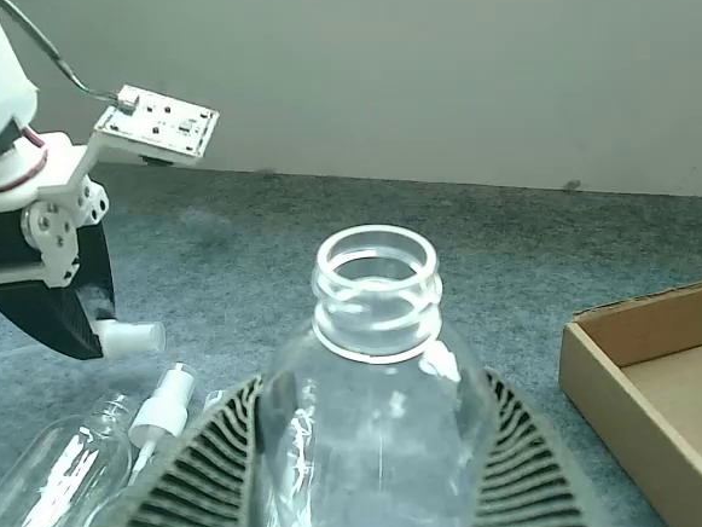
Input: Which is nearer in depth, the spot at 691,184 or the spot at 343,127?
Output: the spot at 691,184
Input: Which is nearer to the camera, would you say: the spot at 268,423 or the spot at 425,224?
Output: the spot at 268,423
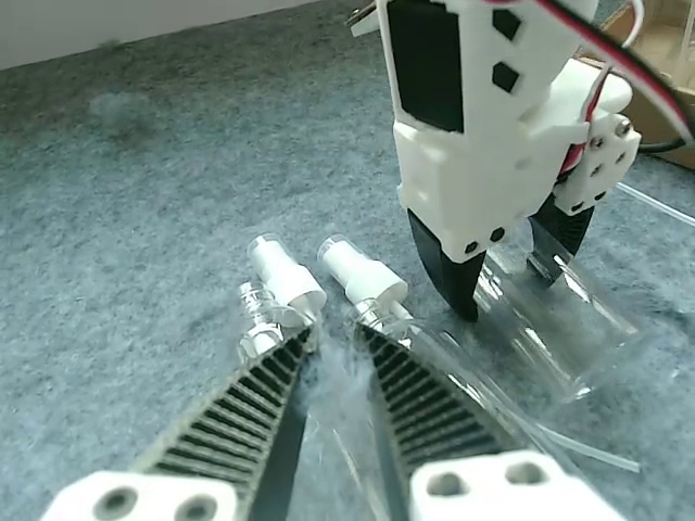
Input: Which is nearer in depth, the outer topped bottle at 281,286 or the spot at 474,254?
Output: the spot at 474,254
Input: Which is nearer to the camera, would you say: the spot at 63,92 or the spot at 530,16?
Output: the spot at 530,16
